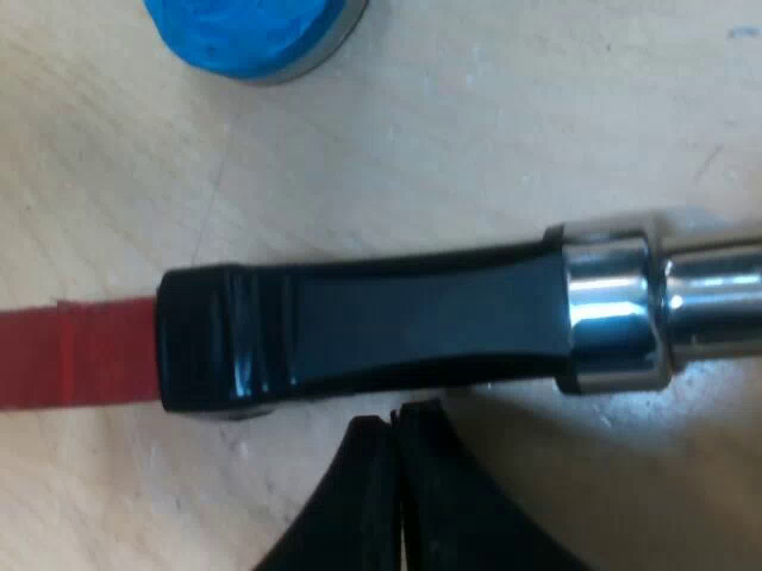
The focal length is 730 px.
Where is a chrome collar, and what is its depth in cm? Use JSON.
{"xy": [607, 309], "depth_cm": 9.8}
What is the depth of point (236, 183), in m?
0.155
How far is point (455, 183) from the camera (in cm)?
13.3
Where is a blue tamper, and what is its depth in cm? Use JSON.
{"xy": [250, 30], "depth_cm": 13.7}
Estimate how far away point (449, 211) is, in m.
0.133
